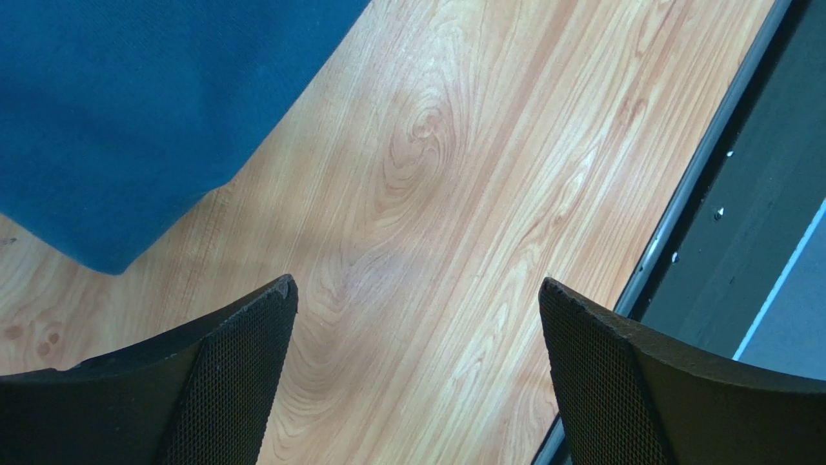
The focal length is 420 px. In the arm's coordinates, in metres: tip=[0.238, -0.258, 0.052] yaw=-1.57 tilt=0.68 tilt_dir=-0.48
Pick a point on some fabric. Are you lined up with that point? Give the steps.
Fabric: pixel (153, 84)
Going straight down, the gripper lands at: (382, 251)
Offset right in the image ≈ -0.079 m
Offset up in the image ≈ 0.069 m
Image right, in the arm's axes = (cos(yaw), sin(yaw)) = (cos(-1.57), sin(-1.57)) = (0.001, -1.000)
Image up, in the arm's axes = (-sin(yaw), cos(yaw)) = (1.000, 0.001)
Move = offset right × image right + offset up × image up = -0.079 × (0.001, -1.000) + 0.069 × (1.000, 0.001) = (0.069, 0.079) m
Goal = tip + move = (0.238, -0.258) + (0.069, 0.079) = (0.307, -0.179) m
Distance to move = √(0.069² + 0.079²) = 0.105 m
Lined up (within 0.02 m)? 0.105 ≥ 0.02, so no
